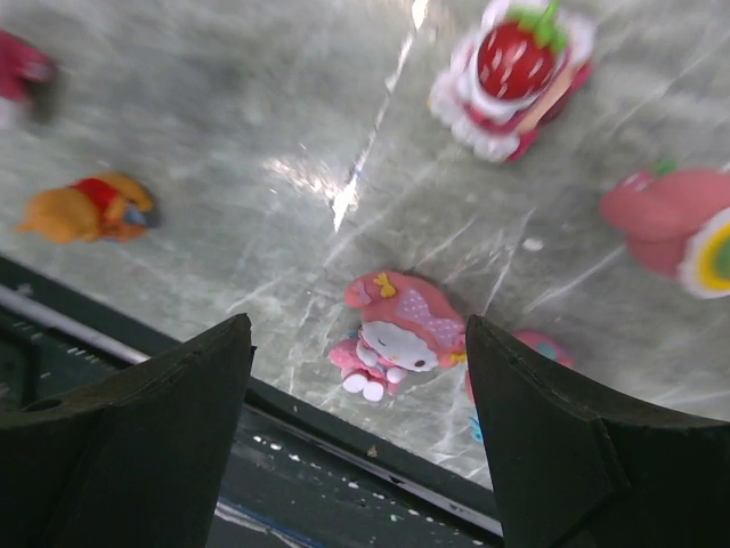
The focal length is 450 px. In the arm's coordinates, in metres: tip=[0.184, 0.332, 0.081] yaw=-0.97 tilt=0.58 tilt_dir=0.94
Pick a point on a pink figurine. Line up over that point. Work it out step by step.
Pink figurine: at (513, 74)
Going straight down, the gripper lands at: (382, 285)
Offset right in the image ≈ 0.043 m
Offset up in the image ≈ 0.076 m
Image right, in the arm's axes = (cos(yaw), sin(yaw)) = (cos(-0.97), sin(-0.97)) = (0.565, -0.825)
Image up, in the arm's axes = (-sin(yaw), cos(yaw)) = (0.825, 0.565)
Move = offset right · image right + offset up · image up = 0.043 · (0.565, -0.825) + 0.076 · (0.825, 0.565) = (0.087, 0.007) m
New position = tip + move = (0.184, 0.332) + (0.087, 0.007) = (0.271, 0.339) m
Length of the move = √(0.087² + 0.007²) = 0.087 m
Lined up already (within 0.02 m)? 0.087 ≥ 0.02, so no
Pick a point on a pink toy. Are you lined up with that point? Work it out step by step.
Pink toy: at (412, 331)
Going straight down, the gripper lands at: (382, 285)
Offset right in the image ≈ 0.014 m
Offset up in the image ≈ -0.017 m
Image right, in the arm's axes = (cos(yaw), sin(yaw)) = (cos(-0.97), sin(-0.97)) = (0.565, -0.825)
Image up, in the arm's axes = (-sin(yaw), cos(yaw)) = (0.825, 0.565)
Move = offset right · image right + offset up · image up = 0.014 · (0.565, -0.825) + (-0.017) · (0.825, 0.565) = (-0.006, -0.021) m
New position = tip + move = (0.184, 0.332) + (-0.006, -0.021) = (0.178, 0.311) m
Length of the move = √((-0.006)² + (-0.021)²) = 0.022 m
Lined up (within 0.02 m)? 0.022 ≥ 0.02, so no
